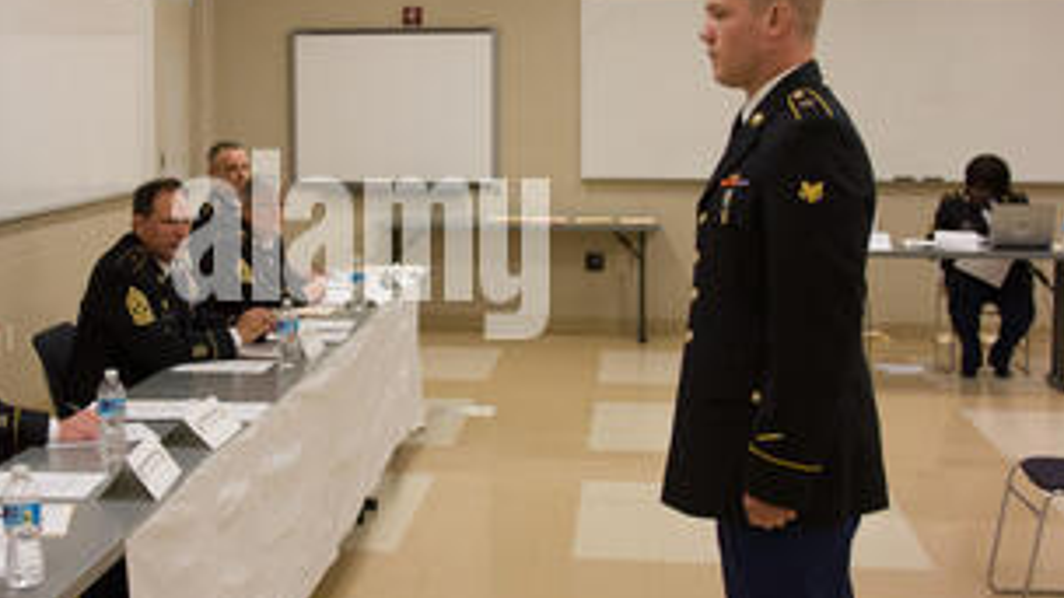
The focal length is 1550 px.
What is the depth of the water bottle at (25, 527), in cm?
265.2
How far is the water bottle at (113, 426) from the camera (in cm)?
355.9
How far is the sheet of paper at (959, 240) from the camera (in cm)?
813.3
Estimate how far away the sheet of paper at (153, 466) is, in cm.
319.6
